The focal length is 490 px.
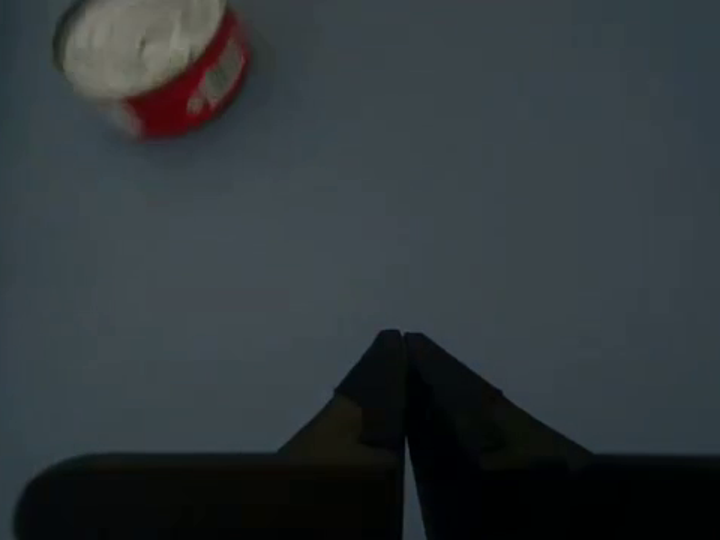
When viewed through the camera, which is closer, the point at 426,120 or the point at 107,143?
the point at 426,120

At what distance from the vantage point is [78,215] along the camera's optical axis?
8.84 inches

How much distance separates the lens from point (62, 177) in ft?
0.768

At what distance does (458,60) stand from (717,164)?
11.4 centimetres

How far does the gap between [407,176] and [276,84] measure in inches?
3.27

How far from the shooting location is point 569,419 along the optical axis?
0.525 feet

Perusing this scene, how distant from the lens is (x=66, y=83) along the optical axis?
0.844 ft

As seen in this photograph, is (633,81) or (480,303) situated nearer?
(480,303)

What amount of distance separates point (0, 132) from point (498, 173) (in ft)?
0.824

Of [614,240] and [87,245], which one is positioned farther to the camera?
[87,245]

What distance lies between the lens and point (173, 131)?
0.230m

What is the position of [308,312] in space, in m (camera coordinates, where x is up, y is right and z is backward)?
(-0.017, -0.020, -0.189)

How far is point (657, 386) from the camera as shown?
0.159m

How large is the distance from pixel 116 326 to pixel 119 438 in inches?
1.78

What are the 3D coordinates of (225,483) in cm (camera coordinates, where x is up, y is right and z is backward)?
(-1.6, -1.0, -3.5)

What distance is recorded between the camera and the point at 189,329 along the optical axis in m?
0.195

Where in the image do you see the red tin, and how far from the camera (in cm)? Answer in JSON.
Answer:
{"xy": [153, 68], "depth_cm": 20.8}

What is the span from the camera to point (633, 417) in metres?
0.157
